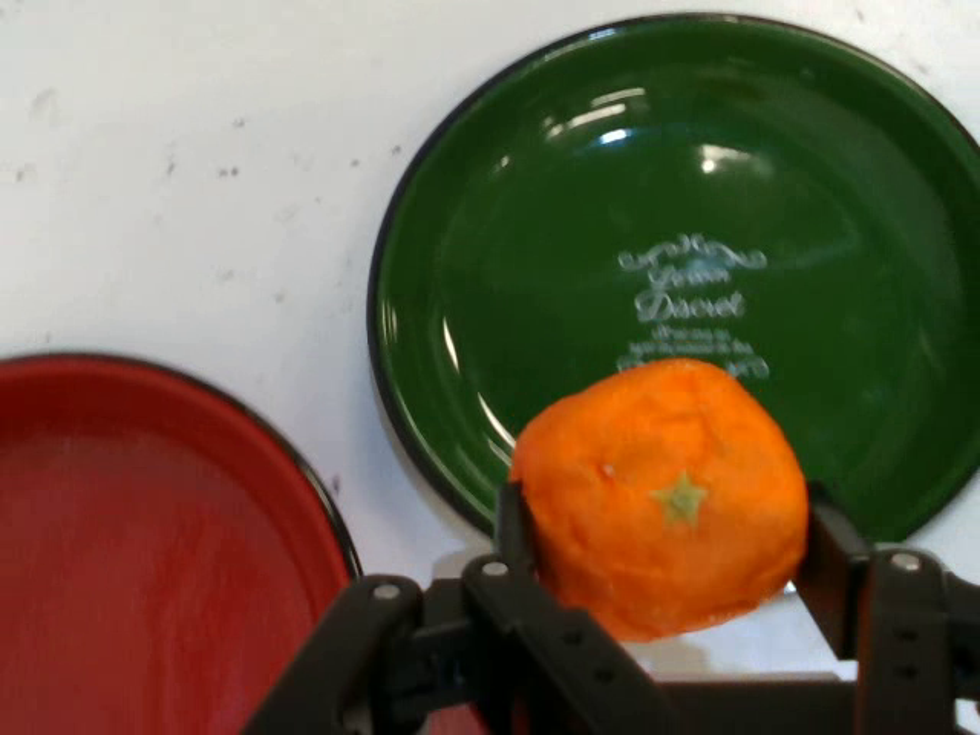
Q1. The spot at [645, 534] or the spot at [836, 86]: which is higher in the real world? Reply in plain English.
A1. Of the spot at [645, 534] and the spot at [836, 86], the spot at [645, 534] is higher.

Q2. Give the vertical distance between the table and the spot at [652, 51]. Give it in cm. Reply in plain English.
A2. Relative to the table, the height of the spot at [652, 51] is 2.4 cm.

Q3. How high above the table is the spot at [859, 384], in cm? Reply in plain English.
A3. The spot at [859, 384] is 0.0 cm above the table.

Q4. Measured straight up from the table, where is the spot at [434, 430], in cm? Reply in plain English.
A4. The spot at [434, 430] is 2.2 cm above the table.

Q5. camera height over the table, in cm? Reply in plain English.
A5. The camera is 32.9 cm above the table.

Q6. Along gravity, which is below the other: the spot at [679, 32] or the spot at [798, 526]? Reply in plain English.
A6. The one that's lower is the spot at [679, 32].

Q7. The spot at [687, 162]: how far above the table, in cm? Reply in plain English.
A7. Measured up from the table, the spot at [687, 162] is at 0.0 cm.

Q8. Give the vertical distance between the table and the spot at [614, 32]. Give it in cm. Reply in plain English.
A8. Measured up from the table, the spot at [614, 32] is at 3.1 cm.

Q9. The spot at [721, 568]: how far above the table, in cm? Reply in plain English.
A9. Measured up from the table, the spot at [721, 568] is at 16.2 cm.

